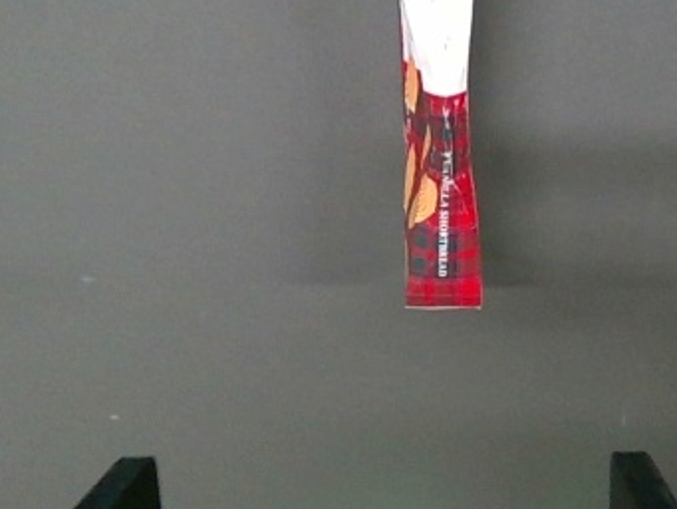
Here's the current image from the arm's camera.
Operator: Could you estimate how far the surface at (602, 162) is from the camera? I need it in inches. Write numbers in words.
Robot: Eighteen inches.
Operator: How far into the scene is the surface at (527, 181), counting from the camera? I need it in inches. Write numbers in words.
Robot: Nineteen inches.
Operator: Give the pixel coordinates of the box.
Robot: (439, 106)
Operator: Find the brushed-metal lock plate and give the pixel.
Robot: Can't see any brushed-metal lock plate.
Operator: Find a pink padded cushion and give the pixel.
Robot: No pink padded cushion in this image.
